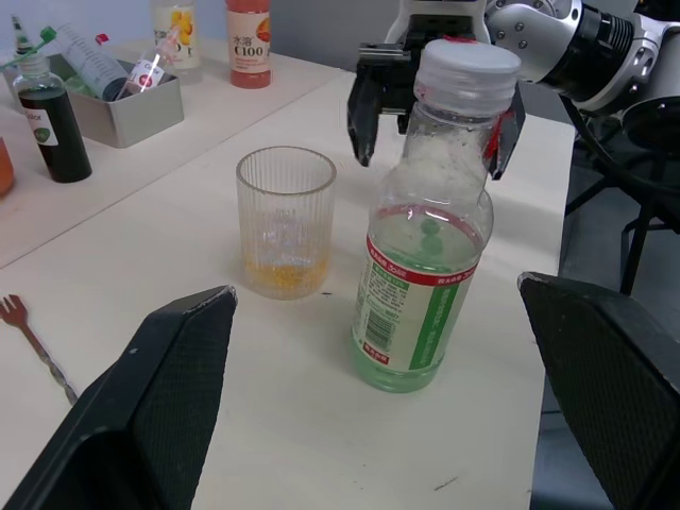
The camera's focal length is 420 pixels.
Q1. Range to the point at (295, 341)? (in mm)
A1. About 292 mm.

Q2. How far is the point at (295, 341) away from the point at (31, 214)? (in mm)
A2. About 279 mm.

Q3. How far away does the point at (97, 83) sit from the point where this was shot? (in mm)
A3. About 500 mm.

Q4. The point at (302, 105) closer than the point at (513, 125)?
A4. No.

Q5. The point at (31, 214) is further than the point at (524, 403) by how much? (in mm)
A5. About 111 mm.

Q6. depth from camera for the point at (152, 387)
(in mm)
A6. About 61 mm.

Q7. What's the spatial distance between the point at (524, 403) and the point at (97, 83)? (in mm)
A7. About 560 mm.

